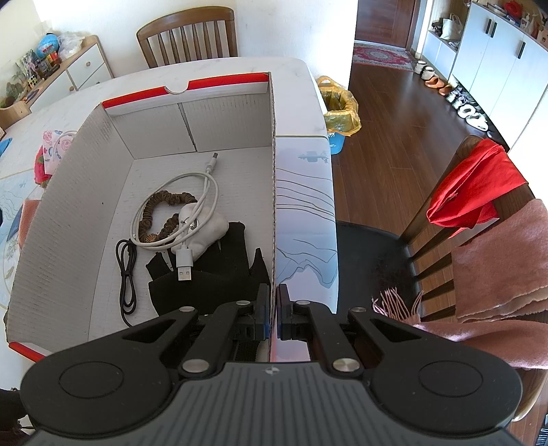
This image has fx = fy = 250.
Operator: What's the depth to the brown scrunchie seen at (161, 213)? Measure in centimetres. Number only.
Robot: 26.9
Operator: how far the brown scrunchie seen at (161, 213) from the black cloth seen at (226, 261)
Measure in centimetres. Number only.
Robot: 10.6
Operator: Nearer to camera: the red cloth seen at (476, 185), or the black cloth seen at (226, 261)?
Robot: black cloth
Operator: Compare the depth of the spot at (244, 182) and the spot at (353, 22). Which is farther?
Robot: spot at (353, 22)
Operator: Any idea how far the spot at (244, 182) is from the red cloth seen at (476, 185)? Measure in centimetres. Number only.
Robot: 34.7
Operator: How far away does the spot at (123, 176) sit from the point where this was shot? Measure in centimetres. Number only.
Robot: 29.3
Operator: The spot at (141, 333) or the spot at (398, 234), which one's closer?
Robot: spot at (141, 333)
Operator: What distance separates the spot at (427, 173) from the camera? Measure in centimetres. Number only.
Robot: 119.4
